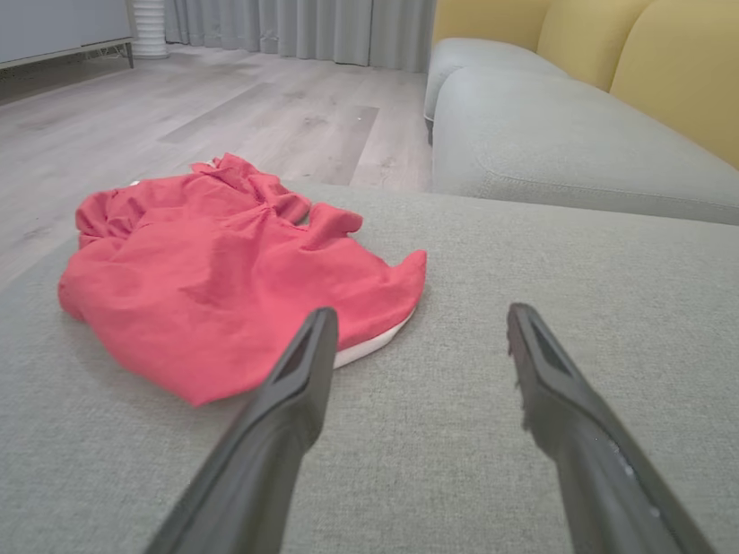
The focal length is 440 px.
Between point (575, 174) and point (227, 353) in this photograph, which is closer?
point (227, 353)

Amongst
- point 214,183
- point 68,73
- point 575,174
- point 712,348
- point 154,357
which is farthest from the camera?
point 68,73

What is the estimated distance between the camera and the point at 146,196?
0.351m

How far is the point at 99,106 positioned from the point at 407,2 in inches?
96.73

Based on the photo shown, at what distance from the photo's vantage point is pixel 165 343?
0.224 meters

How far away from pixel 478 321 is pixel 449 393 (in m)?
0.064

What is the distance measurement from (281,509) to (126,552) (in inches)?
6.00

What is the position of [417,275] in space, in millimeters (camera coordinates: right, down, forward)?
(32, -1, 290)

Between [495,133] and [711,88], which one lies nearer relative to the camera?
[495,133]

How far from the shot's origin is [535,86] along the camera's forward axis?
119.3 centimetres

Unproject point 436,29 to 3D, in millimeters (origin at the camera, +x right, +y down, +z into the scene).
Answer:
(426, -1587, 2760)

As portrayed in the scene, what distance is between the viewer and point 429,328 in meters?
0.276

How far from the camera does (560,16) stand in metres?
2.182

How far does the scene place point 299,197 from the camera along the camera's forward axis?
39.3 cm

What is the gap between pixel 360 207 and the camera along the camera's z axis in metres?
0.433

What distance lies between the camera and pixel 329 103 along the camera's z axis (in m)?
2.393

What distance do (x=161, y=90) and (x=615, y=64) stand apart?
2.161m

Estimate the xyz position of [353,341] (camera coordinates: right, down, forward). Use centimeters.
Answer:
(-0.8, 3.7, 25.0)

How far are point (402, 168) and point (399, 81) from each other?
1.872 meters

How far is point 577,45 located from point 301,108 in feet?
4.398

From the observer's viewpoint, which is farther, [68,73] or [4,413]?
[68,73]

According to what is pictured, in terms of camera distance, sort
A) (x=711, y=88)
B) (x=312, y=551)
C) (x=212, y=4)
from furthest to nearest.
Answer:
(x=212, y=4) → (x=711, y=88) → (x=312, y=551)

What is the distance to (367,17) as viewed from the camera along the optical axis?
11.454 ft
